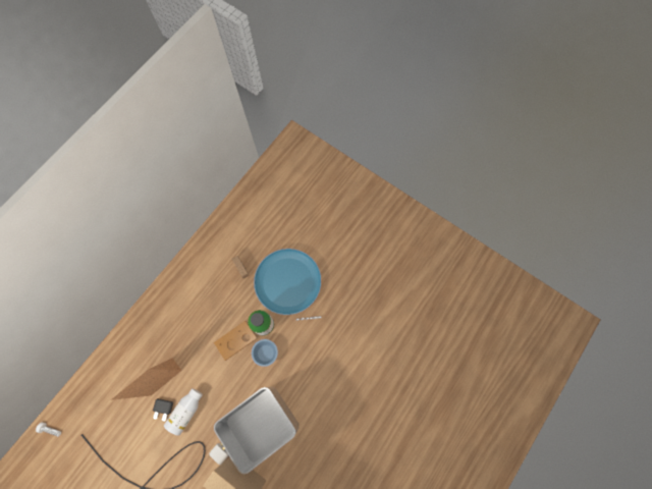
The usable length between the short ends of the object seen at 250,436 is 14 cm.
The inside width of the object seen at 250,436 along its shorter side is 12 cm.
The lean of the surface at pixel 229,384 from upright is 90 degrees.
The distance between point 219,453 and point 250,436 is 8 cm.
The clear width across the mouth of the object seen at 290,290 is 17 cm.
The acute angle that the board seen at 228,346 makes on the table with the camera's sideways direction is 36 degrees.
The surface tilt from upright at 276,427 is 90 degrees.
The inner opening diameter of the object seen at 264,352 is 6 cm.
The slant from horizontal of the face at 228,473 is 90 degrees.
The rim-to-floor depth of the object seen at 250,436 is 12 cm.
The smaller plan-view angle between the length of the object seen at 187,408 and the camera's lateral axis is 59 degrees.
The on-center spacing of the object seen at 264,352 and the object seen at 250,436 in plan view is 17 cm.
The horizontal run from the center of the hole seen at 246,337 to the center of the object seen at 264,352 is 6 cm.
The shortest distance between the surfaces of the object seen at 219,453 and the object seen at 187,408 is 8 cm.
